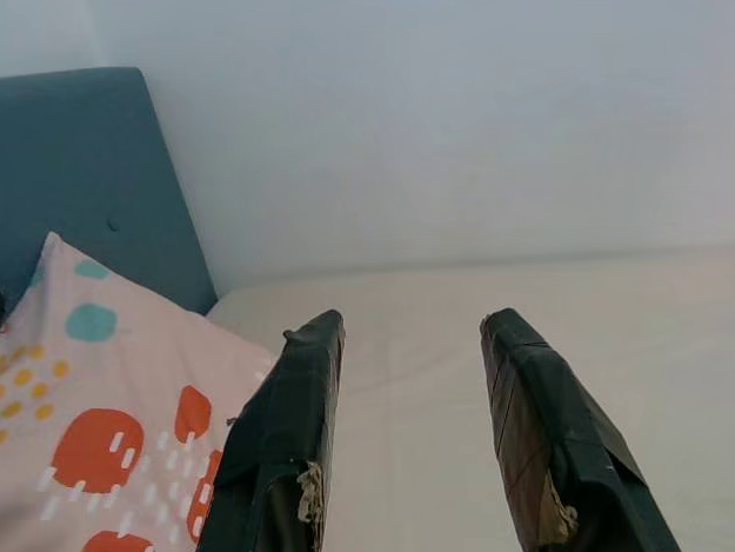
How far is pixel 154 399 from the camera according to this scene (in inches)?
18.01

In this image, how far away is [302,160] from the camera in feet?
2.880

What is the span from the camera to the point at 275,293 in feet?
3.106

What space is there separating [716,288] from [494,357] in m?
0.893

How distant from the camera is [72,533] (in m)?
0.349

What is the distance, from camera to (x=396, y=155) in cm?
86.2

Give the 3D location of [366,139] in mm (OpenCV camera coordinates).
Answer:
(-2, -245, 853)

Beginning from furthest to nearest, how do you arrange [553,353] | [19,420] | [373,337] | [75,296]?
[373,337]
[75,296]
[19,420]
[553,353]

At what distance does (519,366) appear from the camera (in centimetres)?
8.0

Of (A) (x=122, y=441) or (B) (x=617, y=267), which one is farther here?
(B) (x=617, y=267)

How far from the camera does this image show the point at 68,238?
0.615m

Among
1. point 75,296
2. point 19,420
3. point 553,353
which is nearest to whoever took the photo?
point 553,353

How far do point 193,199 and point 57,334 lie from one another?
50.2 cm

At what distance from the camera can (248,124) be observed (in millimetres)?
858

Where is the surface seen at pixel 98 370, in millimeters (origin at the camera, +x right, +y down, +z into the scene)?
(-256, 89, 454)

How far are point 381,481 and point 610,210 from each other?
640 mm

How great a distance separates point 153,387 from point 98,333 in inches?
3.31

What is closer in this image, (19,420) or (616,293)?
(19,420)

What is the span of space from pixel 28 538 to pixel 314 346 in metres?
0.378

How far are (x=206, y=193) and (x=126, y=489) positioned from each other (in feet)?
2.086

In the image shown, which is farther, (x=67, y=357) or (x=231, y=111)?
(x=231, y=111)

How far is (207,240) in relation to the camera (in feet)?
3.159

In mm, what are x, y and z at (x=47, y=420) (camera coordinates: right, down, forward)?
(-270, 122, 403)
